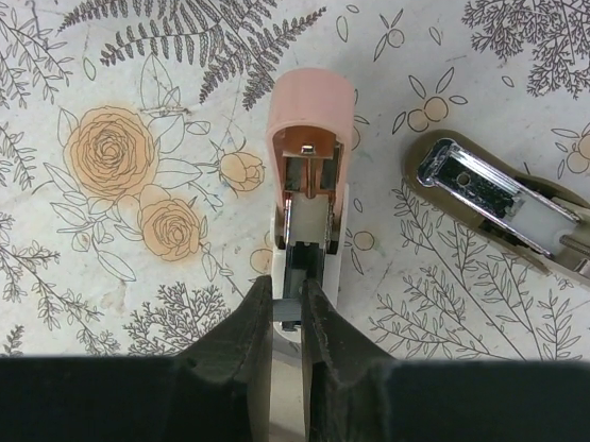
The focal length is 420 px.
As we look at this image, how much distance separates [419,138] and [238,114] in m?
0.073

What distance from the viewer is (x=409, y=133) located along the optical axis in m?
0.166

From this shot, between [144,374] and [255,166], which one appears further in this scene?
[255,166]

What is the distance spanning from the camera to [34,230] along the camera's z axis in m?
0.182

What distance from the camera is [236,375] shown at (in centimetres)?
6.5

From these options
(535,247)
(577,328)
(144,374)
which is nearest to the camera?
(144,374)

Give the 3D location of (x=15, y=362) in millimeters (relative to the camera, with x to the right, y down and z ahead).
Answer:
(-23, 12, 33)

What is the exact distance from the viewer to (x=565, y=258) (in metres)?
0.140

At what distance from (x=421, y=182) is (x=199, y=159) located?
8.9cm

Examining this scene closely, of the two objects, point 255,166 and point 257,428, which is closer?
point 257,428

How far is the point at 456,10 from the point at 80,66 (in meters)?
0.153

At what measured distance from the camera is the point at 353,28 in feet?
0.539

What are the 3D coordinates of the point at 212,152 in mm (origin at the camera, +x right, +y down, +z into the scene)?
(-34, -28, 173)

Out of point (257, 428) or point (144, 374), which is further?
point (257, 428)

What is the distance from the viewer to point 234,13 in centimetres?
16.8

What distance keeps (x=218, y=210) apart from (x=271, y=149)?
7.3 centimetres

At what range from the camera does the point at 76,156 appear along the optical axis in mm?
178

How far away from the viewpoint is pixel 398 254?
17.0 cm

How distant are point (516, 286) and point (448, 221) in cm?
3.8

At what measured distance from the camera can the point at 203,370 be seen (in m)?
0.069

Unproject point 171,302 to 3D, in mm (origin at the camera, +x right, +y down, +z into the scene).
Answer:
(-54, 36, 180)

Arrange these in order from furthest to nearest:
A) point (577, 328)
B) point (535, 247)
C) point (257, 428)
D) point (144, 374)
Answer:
point (577, 328), point (535, 247), point (257, 428), point (144, 374)

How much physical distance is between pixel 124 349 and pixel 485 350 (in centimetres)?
15.6
